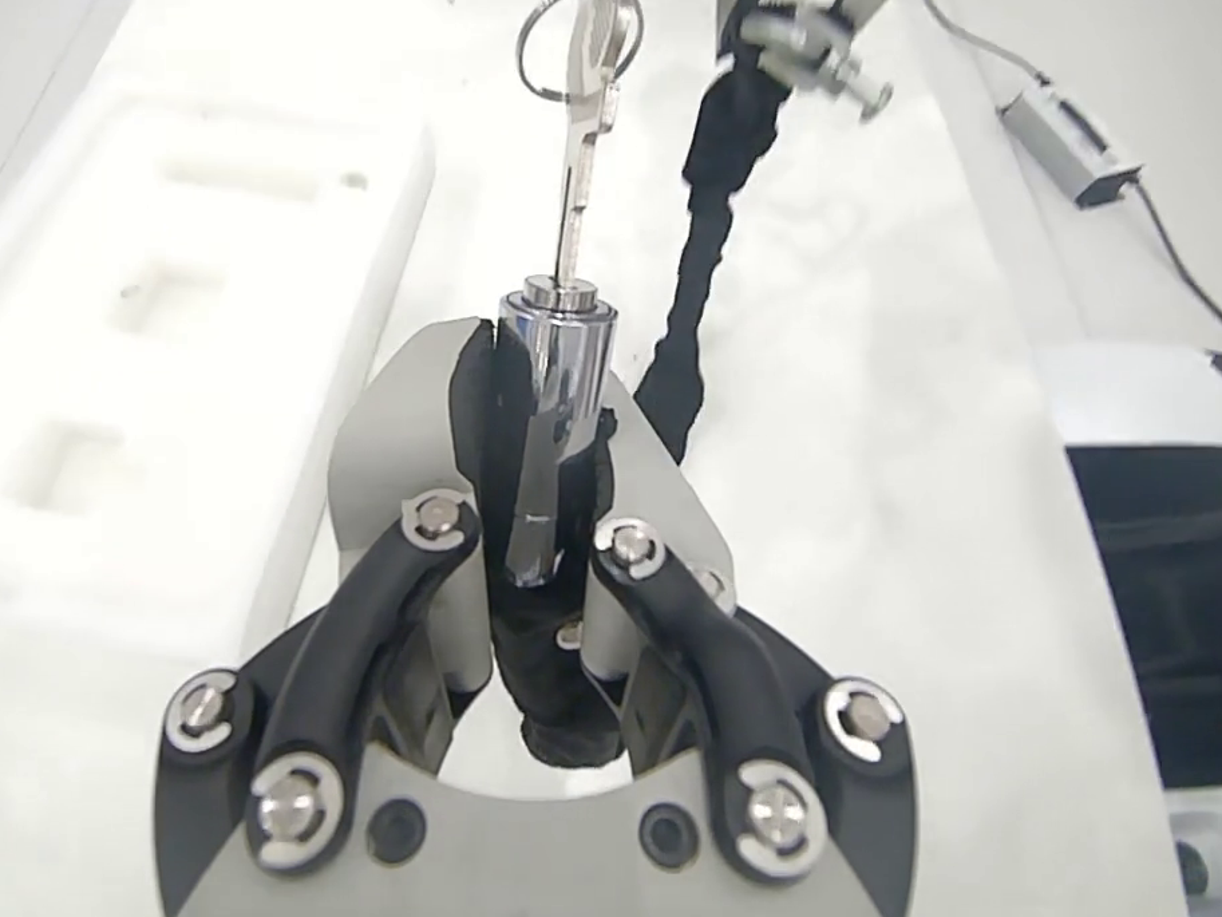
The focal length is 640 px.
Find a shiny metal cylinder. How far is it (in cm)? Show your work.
Pixel: (552, 328)
Opposite edges: (516, 582), (562, 285)
Apparent size = sqrt((562 - 516)^2 + (582 - 285)^2) = 301 px
True size ≈ 5.0 cm
Depth = focal length * true size / apparent size = 640 * 5.0 / 301 = 10.6 cm
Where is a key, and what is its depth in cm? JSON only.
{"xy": [605, 19], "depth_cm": 9.5}
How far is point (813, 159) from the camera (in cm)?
42.2
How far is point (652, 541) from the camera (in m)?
0.09
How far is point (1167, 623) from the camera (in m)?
0.58
